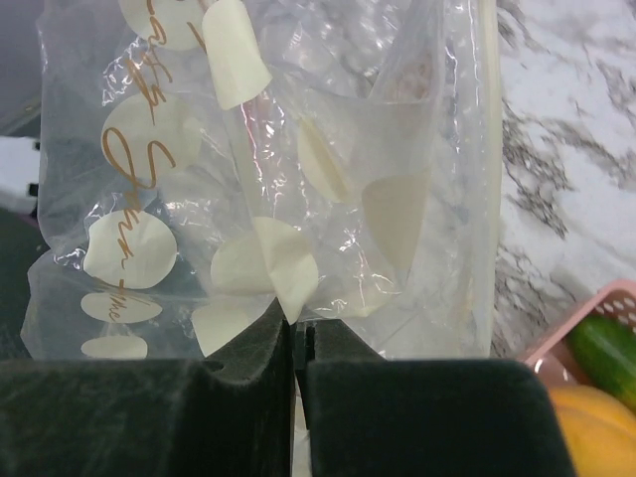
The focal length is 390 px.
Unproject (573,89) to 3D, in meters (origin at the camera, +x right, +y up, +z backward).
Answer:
(0.292, 0.173, -0.444)

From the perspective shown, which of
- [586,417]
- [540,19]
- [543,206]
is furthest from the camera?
[540,19]

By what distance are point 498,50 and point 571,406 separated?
402 mm

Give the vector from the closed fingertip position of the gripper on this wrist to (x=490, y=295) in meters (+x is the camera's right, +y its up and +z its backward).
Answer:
(0.184, -0.039, -0.254)

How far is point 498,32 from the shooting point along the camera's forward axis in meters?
0.481

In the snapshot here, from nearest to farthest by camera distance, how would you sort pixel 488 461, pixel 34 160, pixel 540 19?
pixel 488 461
pixel 34 160
pixel 540 19

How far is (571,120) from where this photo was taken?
436 mm

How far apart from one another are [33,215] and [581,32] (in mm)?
643

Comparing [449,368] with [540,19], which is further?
[540,19]

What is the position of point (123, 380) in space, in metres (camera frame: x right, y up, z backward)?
(-0.017, -0.012, -0.033)

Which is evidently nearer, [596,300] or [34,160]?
[596,300]

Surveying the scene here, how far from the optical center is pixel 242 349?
8.3cm

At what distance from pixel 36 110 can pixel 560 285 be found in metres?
0.763

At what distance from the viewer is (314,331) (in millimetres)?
94

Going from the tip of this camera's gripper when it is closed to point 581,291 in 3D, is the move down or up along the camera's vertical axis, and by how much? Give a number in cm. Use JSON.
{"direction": "down", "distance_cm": 3.4}

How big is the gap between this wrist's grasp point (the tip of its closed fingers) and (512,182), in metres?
0.368

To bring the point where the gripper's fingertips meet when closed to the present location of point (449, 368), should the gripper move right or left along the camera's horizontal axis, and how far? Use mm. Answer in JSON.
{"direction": "right", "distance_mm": 18}

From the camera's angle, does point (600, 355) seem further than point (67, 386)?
Yes

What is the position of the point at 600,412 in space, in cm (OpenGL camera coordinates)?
(21.8, -13.4, -30.0)

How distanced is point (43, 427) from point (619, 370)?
40.0 cm

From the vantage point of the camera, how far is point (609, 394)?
0.324m

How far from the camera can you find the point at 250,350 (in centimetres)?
8.2

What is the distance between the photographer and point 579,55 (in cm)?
45.3

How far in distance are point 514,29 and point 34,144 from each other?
555mm

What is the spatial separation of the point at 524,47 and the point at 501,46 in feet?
0.086

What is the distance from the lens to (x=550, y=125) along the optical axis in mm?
439

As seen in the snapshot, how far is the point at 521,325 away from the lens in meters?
0.394
